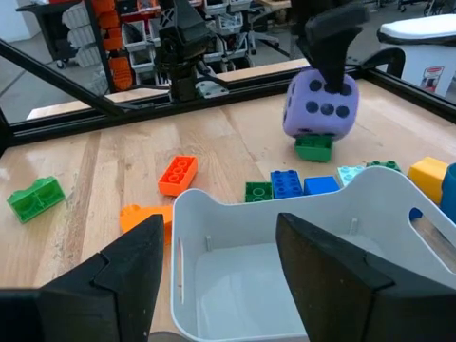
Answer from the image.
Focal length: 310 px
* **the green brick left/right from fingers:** right 6.1in
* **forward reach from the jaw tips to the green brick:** 11.8in
